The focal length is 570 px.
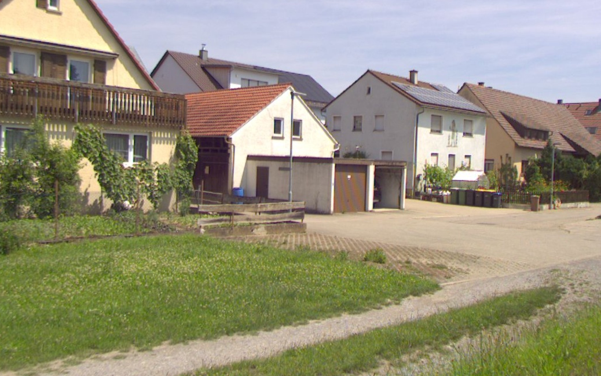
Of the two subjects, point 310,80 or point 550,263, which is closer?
point 550,263

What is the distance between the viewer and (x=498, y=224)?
943 inches

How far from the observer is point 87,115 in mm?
19834

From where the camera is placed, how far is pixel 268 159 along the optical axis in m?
29.3

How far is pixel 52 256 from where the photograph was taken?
10720mm

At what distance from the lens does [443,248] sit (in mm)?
14727

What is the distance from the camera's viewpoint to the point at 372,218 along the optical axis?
80.4ft

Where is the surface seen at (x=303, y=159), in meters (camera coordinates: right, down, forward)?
(0.15, -1.34, 27.49)

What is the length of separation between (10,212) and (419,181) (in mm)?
30001

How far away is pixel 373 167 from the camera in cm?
2838

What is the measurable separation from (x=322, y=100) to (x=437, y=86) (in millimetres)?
10179

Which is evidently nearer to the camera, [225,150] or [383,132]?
[225,150]

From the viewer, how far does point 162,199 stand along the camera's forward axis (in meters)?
22.6

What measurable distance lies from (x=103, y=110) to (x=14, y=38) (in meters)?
4.13

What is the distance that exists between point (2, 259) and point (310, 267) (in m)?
5.73

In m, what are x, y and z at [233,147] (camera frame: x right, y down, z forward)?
(-3.49, -2.03, 29.63)

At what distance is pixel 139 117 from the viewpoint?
2126cm

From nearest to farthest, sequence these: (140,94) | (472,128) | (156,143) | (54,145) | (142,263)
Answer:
(142,263), (54,145), (156,143), (140,94), (472,128)

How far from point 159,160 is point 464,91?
4139 centimetres

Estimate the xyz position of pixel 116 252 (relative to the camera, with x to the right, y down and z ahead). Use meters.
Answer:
(-3.51, 1.19, 10.80)

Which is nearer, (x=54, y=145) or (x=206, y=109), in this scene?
(x=54, y=145)

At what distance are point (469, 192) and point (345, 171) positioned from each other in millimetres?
14336

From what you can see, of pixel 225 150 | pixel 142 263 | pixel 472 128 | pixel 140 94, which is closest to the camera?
pixel 142 263
